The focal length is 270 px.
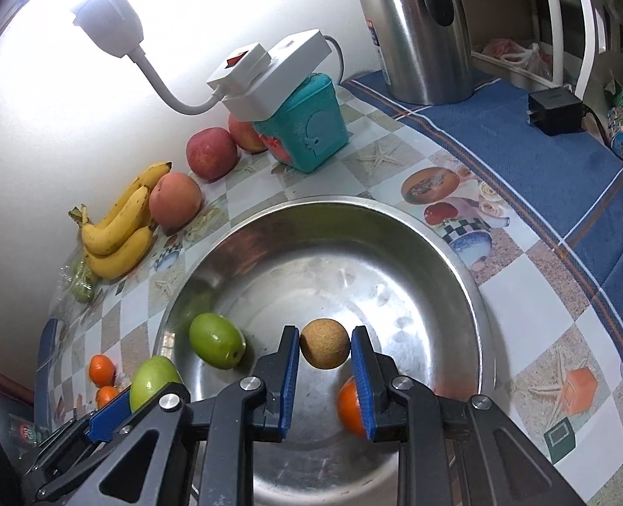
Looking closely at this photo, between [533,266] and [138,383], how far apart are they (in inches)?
10.48

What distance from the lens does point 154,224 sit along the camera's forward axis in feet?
1.12

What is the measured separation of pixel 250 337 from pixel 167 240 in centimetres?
21.5

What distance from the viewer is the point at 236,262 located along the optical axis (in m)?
0.22

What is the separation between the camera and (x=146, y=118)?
12.82 inches

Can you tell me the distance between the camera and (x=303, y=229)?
205 millimetres

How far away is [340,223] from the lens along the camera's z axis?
19.1 centimetres

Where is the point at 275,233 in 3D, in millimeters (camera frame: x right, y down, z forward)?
(-29, -15, 212)

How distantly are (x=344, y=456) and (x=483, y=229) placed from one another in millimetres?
179

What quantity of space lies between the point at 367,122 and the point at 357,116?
25mm

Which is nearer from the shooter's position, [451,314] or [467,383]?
[467,383]

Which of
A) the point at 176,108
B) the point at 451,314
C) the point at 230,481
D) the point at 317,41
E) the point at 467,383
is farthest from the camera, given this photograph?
the point at 317,41

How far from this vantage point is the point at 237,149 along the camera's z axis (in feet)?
1.14

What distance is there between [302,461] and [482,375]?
119mm

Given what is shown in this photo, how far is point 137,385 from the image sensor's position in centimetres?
12.0

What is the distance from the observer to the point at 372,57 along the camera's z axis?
36.6 centimetres

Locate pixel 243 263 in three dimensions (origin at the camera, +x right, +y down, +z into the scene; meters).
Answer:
(-0.057, 0.008, 0.219)

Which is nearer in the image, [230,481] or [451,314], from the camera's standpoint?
[230,481]

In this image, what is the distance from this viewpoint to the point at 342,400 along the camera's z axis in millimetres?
121

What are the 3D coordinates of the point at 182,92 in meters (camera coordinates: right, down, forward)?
(-0.201, -0.251, 0.321)

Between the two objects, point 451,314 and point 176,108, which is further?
point 176,108

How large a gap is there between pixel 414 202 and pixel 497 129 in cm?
14.8

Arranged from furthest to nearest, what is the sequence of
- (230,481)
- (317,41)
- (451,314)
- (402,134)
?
1. (402,134)
2. (317,41)
3. (451,314)
4. (230,481)
